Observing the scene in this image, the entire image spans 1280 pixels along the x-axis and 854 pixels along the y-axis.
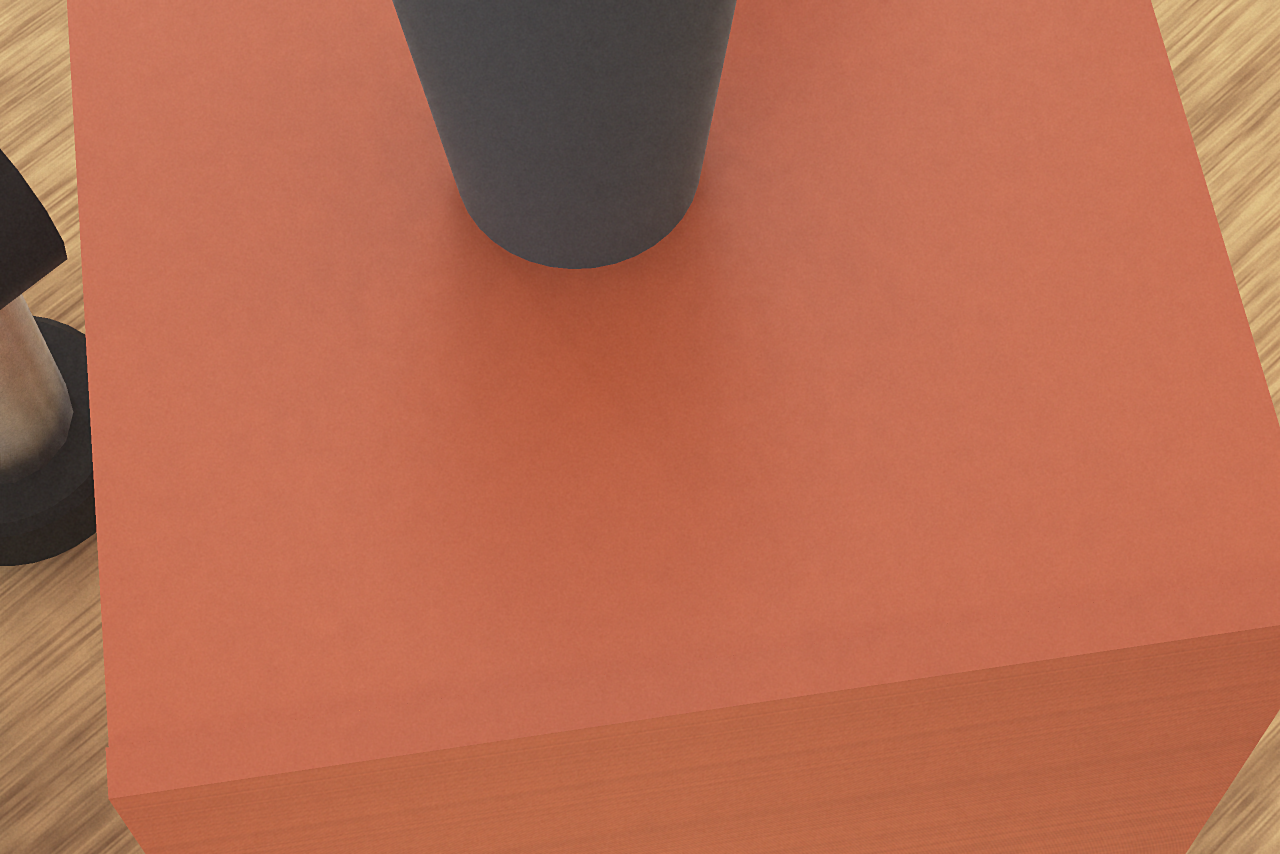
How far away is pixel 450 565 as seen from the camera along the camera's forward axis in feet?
1.514

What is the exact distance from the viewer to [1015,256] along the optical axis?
0.490m

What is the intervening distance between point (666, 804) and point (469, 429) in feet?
0.289

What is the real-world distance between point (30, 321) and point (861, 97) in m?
0.469

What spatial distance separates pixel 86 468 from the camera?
3.079 feet

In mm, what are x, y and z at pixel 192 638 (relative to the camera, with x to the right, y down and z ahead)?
(-84, 40, 456)

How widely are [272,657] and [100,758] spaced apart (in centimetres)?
49.5

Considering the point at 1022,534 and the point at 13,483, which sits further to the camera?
the point at 13,483

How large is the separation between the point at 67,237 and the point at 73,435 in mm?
118

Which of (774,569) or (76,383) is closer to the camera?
(774,569)

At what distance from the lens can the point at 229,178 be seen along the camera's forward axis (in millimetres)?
501

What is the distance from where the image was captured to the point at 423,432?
1.556ft

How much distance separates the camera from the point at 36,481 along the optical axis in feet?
3.071

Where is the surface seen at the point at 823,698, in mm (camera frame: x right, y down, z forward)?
(34, 51, 451)

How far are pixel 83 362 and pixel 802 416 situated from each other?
1.793ft

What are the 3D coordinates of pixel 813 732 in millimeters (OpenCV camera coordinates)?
(34, 59, 468)

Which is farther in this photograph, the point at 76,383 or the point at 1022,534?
the point at 76,383

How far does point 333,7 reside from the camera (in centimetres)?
52.0

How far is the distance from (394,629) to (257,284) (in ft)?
0.266

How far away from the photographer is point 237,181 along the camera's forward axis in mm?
501

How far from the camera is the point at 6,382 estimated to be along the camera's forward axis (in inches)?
34.65
